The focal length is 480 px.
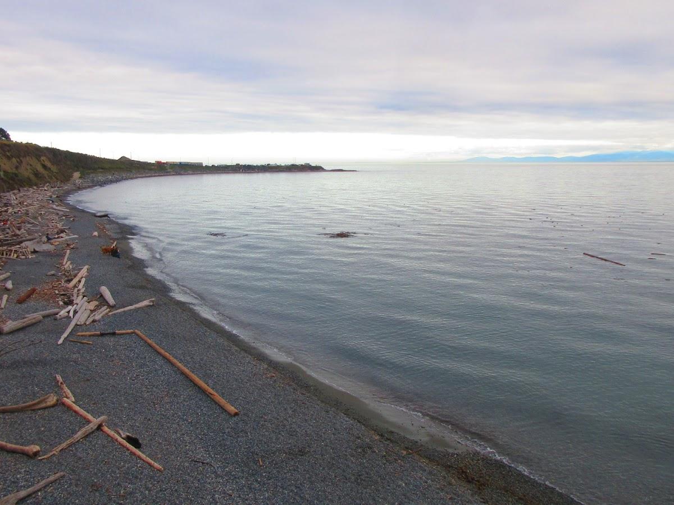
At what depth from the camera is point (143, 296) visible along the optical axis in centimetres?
2051

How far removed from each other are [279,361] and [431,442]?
6.04 meters

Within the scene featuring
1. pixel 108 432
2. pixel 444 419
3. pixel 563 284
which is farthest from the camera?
pixel 563 284

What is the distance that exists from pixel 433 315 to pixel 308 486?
40.1 feet

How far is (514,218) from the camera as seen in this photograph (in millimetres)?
50009

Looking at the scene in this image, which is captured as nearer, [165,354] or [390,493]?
[390,493]

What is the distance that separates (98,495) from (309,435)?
440 centimetres

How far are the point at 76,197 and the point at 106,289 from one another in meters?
66.2

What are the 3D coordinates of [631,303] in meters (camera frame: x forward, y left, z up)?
(21.42, -12.68, -2.23)

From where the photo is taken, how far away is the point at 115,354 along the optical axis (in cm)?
1395

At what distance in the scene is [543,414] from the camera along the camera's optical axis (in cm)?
1261

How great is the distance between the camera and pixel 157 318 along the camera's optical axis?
58.1ft

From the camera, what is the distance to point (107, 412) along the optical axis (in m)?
10.6

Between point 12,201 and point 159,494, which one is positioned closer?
point 159,494

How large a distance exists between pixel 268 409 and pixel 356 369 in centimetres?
413

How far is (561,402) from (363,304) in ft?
32.4

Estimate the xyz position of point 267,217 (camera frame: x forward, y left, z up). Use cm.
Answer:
(5477, 805, 401)

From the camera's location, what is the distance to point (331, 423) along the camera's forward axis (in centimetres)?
1134

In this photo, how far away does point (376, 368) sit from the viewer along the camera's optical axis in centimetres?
1514

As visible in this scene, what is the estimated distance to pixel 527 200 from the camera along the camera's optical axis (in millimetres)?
71908

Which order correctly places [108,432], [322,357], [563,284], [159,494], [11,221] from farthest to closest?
[11,221] → [563,284] → [322,357] → [108,432] → [159,494]

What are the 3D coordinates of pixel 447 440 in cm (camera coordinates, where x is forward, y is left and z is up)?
(1131, -255, -437)

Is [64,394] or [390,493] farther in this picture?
[64,394]
